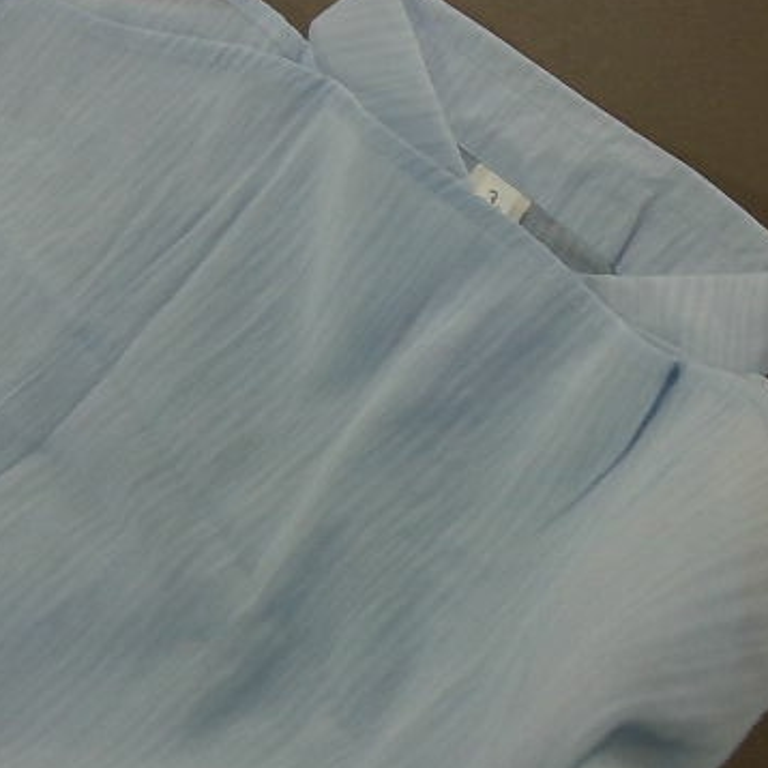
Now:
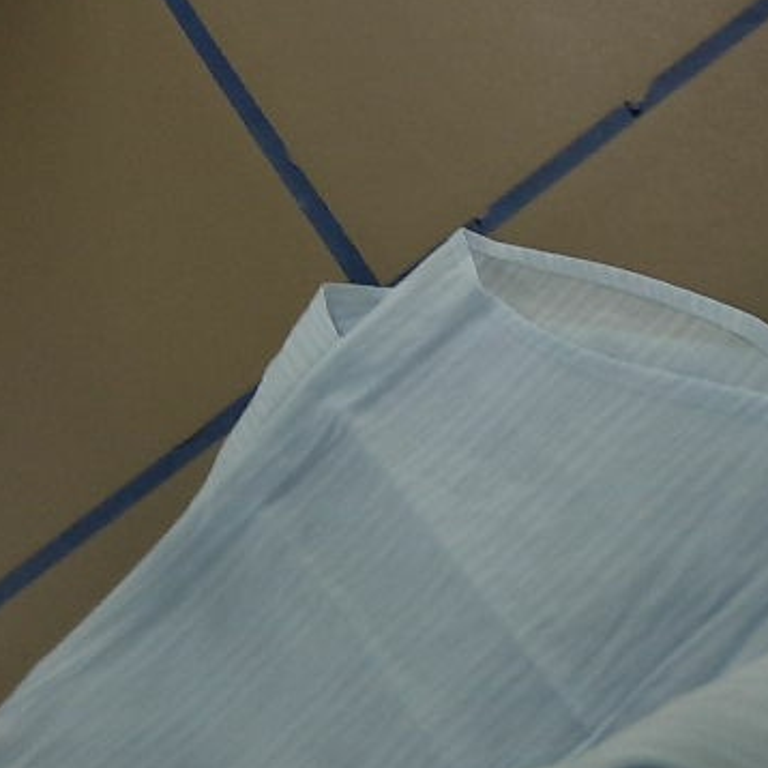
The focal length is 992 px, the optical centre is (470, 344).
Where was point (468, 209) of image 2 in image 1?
out of view
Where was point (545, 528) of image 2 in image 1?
[56, 171]
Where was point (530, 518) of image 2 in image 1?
[44, 163]
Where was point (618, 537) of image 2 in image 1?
[114, 173]
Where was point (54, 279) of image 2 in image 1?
out of view
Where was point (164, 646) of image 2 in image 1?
out of view
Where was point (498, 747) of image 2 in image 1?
[10, 350]
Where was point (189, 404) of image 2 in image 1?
out of view
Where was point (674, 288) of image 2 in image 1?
out of view
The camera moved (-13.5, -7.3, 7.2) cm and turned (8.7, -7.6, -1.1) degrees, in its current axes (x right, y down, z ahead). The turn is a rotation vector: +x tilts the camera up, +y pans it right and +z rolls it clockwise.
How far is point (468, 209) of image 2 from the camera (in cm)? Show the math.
Same point in image 1: out of view, so can't triangulate
Estimated depth: about 39.2 cm
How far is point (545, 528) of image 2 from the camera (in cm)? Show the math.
Same point in image 1: (56, 171)
Lens distortion: small
Without the rotation = (56, 171) rotated by (-8.7, 7.6, 1.1) degrees = (210, 322)
Disparity in x = 210 - 545 = -335 px
Pixels from centre = 210 - 470 = -260 px
Depth = (focal length * move right - pixels from centre * move ahead) / disparity = (992 * (-13.5) - (-260) * 7.2) / (-335) = (-13392 - (-1872)) / (-335) = -11520 / (-335) = 34.4 cm
